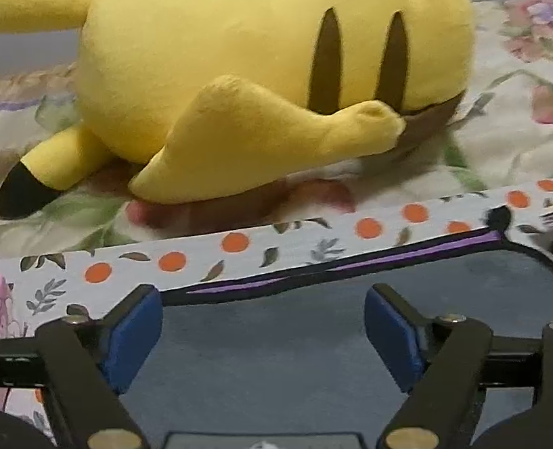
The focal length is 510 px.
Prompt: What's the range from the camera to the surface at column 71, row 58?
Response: 55.3 in from the camera.

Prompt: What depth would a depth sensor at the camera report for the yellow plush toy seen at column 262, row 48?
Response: Approximately 15.5 in.

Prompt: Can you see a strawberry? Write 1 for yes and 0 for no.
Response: 0

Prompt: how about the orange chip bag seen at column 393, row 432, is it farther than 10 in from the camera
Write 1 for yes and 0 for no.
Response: I don't see an orange chip bag.

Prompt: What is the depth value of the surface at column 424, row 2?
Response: About 15.5 in.

